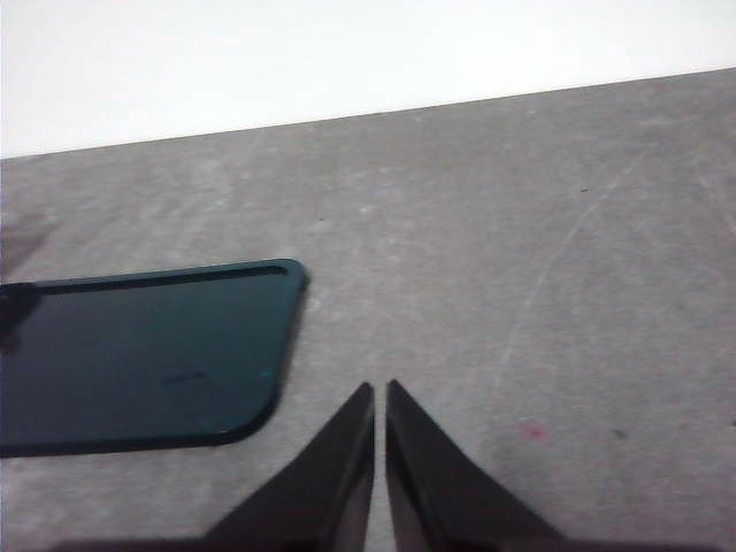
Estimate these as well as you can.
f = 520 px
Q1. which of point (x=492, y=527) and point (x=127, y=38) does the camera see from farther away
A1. point (x=127, y=38)

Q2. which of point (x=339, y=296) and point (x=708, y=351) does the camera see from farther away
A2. point (x=339, y=296)

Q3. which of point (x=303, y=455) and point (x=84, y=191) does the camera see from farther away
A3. point (x=84, y=191)

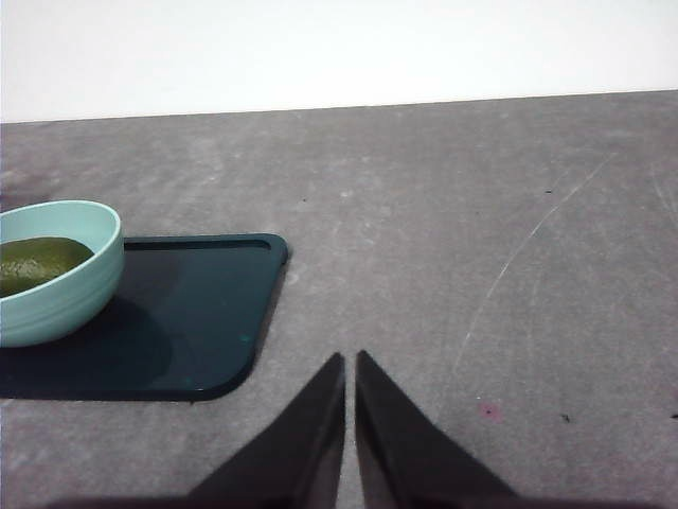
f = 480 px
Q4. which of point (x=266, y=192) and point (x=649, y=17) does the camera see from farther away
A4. point (x=649, y=17)

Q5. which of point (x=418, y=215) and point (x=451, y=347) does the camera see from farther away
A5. point (x=418, y=215)

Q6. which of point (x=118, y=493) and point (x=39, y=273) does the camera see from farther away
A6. point (x=39, y=273)

